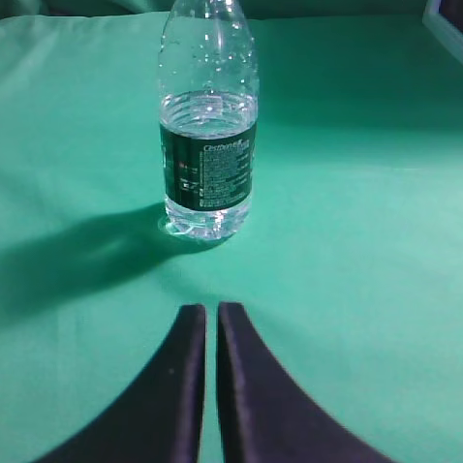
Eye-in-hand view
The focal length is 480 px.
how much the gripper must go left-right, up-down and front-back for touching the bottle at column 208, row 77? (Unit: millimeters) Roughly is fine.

2 left, 49 up, 169 forward

